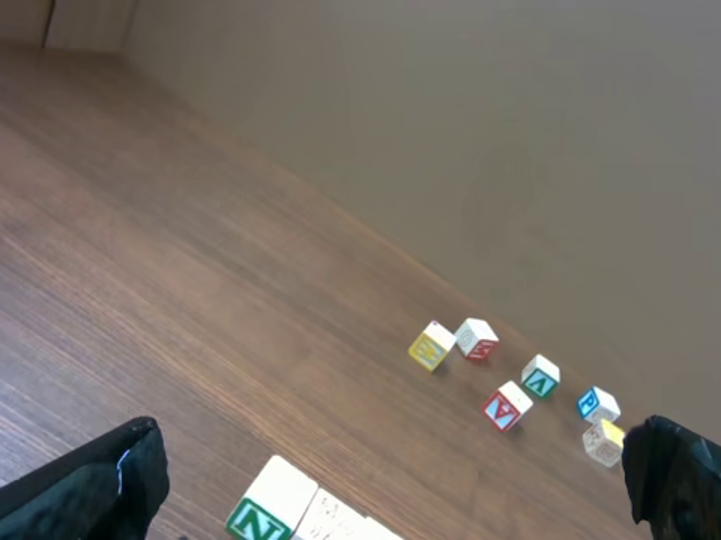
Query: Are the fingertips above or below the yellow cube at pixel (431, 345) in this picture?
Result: The fingertips appear below the yellow cube at pixel (431, 345) in the picture.
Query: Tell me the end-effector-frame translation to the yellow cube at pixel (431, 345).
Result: It's 2.4 centimeters right, 18.6 centimeters down and 30.2 centimeters forward.
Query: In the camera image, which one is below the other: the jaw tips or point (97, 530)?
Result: In the camera image, point (97, 530) is below the jaw tips.
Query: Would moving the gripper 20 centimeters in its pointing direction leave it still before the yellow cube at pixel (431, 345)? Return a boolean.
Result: True
